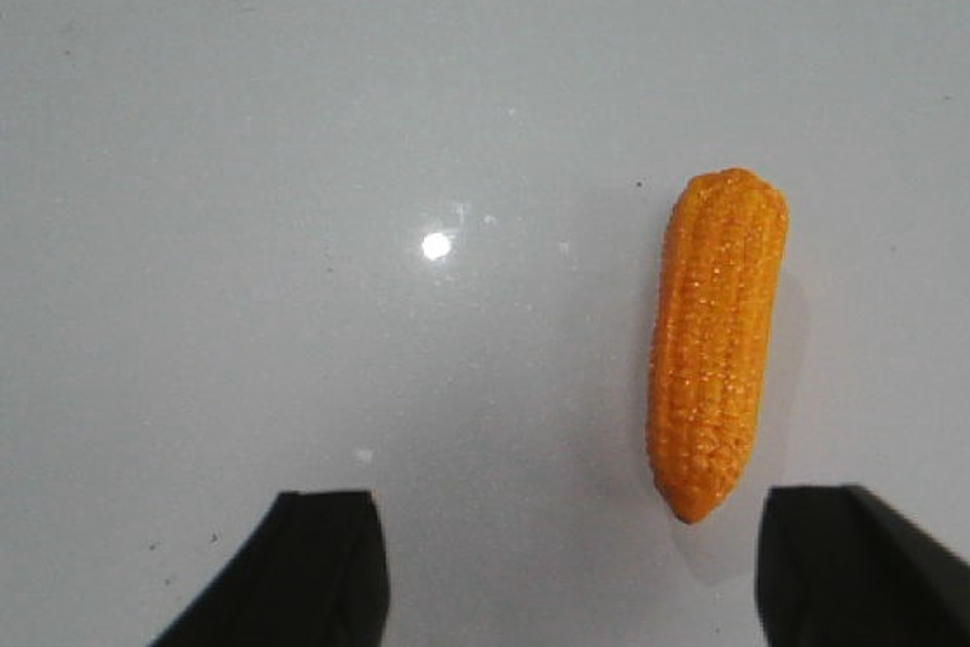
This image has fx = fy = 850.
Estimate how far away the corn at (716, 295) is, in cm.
32.2
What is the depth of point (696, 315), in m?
0.31
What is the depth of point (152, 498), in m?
0.33
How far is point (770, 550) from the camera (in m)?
0.11
